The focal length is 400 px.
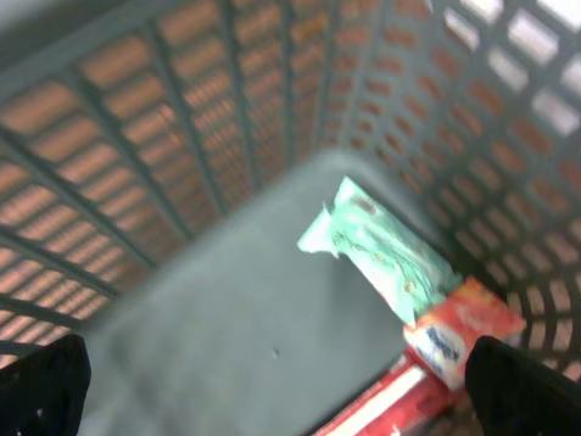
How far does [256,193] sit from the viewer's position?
0.338 meters

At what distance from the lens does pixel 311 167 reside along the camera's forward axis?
35.6cm

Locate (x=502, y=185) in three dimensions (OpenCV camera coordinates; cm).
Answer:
(14.0, -2.1, 26.7)

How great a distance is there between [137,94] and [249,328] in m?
0.209

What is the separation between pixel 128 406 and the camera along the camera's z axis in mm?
300

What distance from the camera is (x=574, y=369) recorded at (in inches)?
9.50

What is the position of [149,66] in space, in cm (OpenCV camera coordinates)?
(-6.2, -6.6, 17.0)

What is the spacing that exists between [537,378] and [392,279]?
0.789ft

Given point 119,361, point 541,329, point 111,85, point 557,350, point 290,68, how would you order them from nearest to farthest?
point 111,85, point 290,68, point 557,350, point 541,329, point 119,361

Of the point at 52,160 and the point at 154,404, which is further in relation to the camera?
the point at 154,404

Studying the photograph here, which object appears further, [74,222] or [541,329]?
[541,329]

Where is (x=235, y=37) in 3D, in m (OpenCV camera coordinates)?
(-0.027, -0.088, 0.192)

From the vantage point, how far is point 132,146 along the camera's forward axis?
0.201 meters

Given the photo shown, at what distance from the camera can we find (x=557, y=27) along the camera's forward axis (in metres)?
0.186

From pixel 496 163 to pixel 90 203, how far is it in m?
0.248

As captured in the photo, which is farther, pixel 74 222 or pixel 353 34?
pixel 353 34

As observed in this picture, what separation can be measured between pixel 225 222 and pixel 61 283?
13.4cm

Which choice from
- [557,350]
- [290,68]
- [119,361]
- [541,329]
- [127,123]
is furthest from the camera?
[119,361]

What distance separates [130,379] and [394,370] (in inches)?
8.13

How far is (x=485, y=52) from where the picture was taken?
8.58 inches

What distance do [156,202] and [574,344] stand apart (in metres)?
0.282

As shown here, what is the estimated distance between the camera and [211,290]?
0.331 metres

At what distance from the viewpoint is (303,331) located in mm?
323
